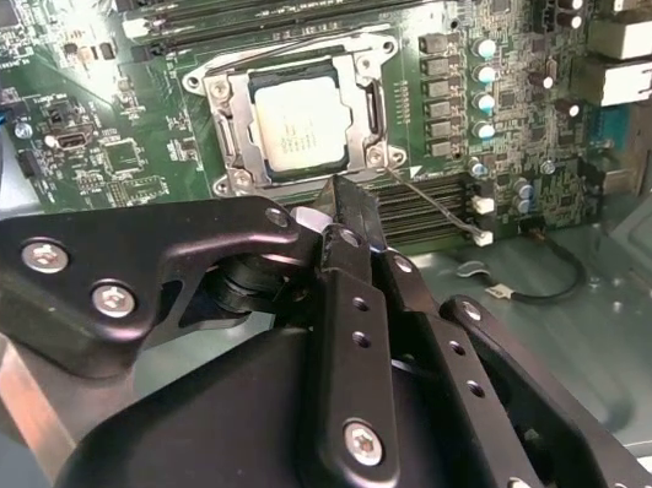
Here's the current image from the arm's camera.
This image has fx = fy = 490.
Q: Checking: how far is point (x=521, y=28) from my camera right now?
A. 39.7 cm B. 23.2 cm
A: B
Q: Checking: how far is point (x=535, y=169) from my camera right now?
A. 61.7 cm B. 27.2 cm C. 40.9 cm D. 18.0 cm
A: B
Q: Checking: how far is point (x=221, y=397) from my camera right now?
A. 9.6 cm B. 6.8 cm C. 13.6 cm
A: B
